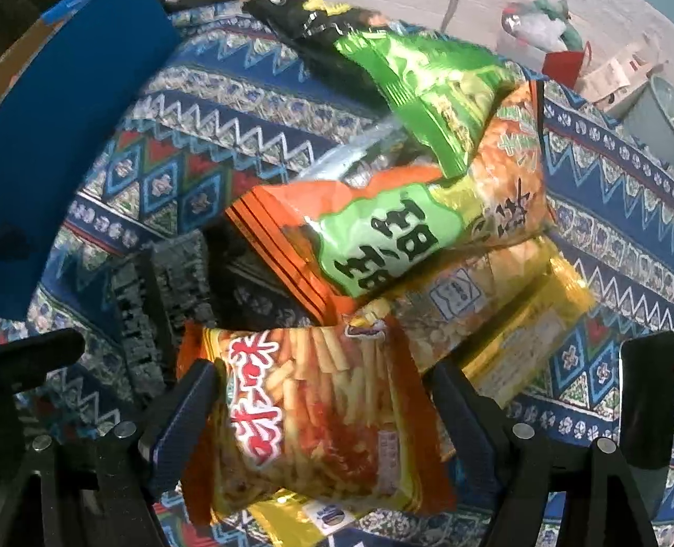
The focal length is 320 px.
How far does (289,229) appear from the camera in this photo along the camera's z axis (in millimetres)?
130

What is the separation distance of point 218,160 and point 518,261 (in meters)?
0.19

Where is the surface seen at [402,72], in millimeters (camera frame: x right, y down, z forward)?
(28, -84, 114)

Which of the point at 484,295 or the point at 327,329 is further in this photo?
the point at 484,295

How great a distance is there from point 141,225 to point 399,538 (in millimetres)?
245

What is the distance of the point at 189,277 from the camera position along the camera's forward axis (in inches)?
5.70

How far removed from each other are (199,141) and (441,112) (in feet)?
0.53

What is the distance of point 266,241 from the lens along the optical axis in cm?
13.4

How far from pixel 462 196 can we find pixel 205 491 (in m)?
0.14

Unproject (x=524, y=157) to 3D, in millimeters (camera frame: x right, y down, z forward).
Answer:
(80, -50, 115)

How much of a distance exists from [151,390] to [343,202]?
0.436 feet

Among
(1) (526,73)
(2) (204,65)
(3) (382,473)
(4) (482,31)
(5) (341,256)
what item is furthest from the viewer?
(4) (482,31)

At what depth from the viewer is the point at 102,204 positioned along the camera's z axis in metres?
0.18

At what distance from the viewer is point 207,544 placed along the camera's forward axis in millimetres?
119

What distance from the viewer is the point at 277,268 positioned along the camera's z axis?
139 mm

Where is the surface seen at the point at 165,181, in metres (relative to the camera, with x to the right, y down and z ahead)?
(-0.113, -0.062, 0.188)

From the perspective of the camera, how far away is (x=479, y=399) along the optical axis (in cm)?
8.2

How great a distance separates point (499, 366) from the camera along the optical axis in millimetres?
131

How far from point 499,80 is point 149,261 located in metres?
0.19

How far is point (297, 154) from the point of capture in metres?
0.20

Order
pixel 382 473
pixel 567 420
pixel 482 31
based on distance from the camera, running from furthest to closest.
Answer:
pixel 482 31 > pixel 567 420 > pixel 382 473

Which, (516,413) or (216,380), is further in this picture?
(516,413)

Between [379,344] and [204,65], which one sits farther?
[204,65]
